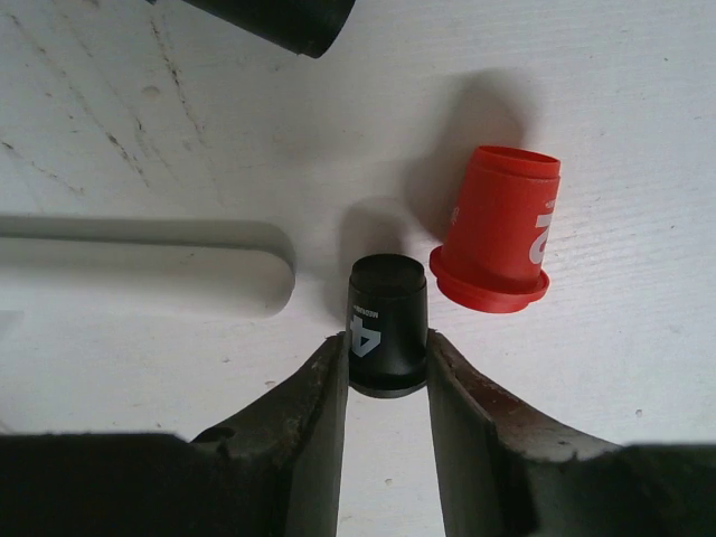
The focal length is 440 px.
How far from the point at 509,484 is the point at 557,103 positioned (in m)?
0.106

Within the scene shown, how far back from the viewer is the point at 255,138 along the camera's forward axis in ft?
0.415

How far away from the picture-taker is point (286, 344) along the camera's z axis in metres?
0.177

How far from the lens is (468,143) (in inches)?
5.12

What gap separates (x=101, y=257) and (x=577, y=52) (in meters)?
0.151

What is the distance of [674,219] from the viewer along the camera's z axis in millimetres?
149

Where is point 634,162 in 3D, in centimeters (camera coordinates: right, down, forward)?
(8.6, -3.4, 13.6)

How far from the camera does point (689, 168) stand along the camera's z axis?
13.8 centimetres

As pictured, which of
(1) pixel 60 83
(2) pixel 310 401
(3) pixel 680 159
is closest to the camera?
(2) pixel 310 401

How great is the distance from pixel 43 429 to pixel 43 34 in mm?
178

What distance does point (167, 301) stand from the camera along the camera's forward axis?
0.143 meters

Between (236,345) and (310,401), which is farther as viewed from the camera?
(236,345)

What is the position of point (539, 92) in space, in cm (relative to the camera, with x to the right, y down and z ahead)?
(5.1, -5.0, 12.2)

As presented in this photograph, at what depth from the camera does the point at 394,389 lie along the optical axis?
0.136m

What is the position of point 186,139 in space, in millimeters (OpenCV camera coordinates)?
(-50, -38, 126)

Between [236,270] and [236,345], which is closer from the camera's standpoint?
[236,270]

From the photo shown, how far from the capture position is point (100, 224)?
0.140 metres

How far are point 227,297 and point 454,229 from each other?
7.5 cm

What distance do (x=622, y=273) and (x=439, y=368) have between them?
9.3 centimetres

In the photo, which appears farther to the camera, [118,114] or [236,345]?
[236,345]

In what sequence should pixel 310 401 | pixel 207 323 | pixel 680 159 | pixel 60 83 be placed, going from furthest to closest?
pixel 207 323 > pixel 680 159 > pixel 60 83 > pixel 310 401

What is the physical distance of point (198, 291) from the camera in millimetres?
141

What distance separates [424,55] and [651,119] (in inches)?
2.80
